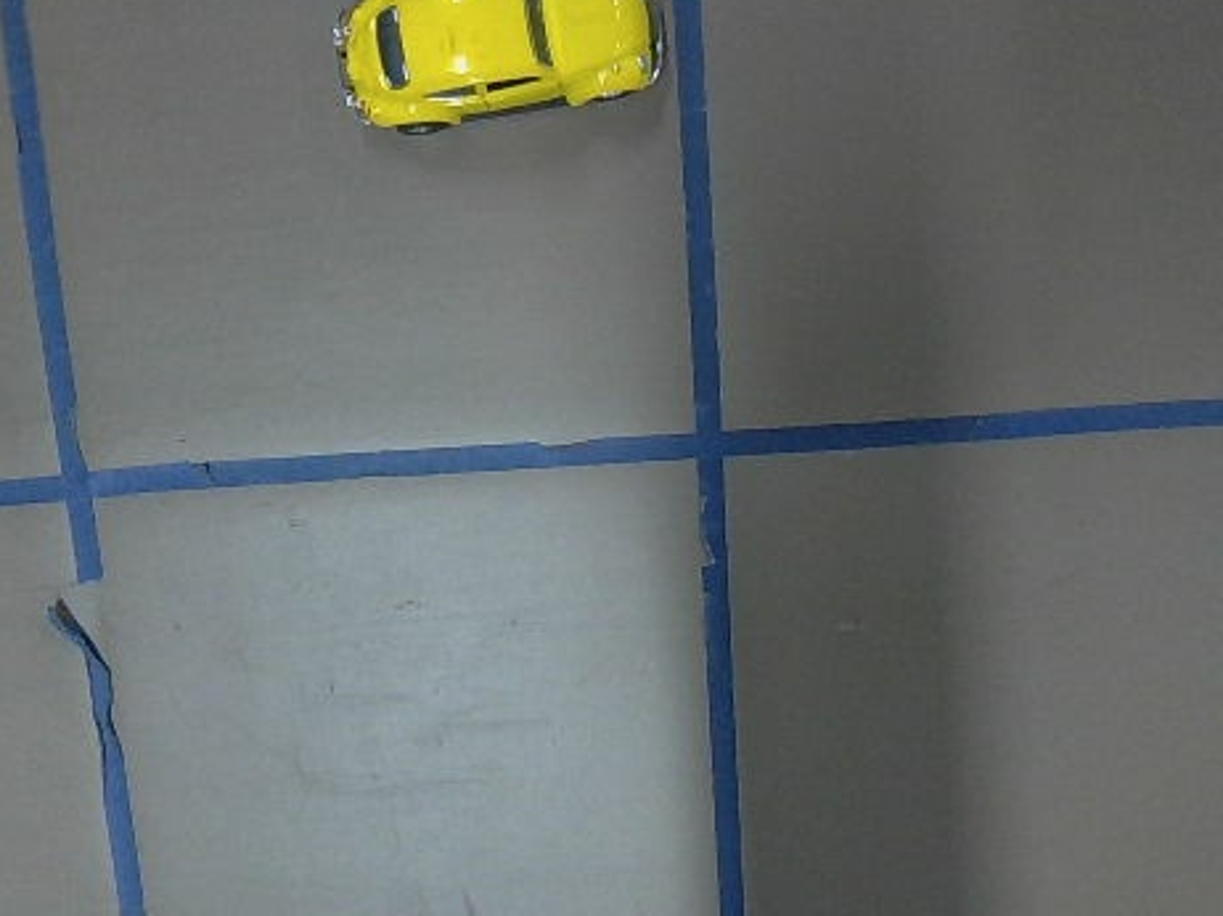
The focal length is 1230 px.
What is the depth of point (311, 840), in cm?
49.3
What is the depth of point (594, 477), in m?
0.469
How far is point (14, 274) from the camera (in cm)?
45.7
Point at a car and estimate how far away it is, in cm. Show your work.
Pixel: (446, 51)
Edge pixels: (339, 71), (660, 15)
Span in the image = sqrt((660 - 339)^2 + (71 - 15)^2) = 326 px
Real span: about 11.4 cm
Distance from the camera = focal length * real span / span in the image = 1230 * 11.4 / 326 = 43.0 cm
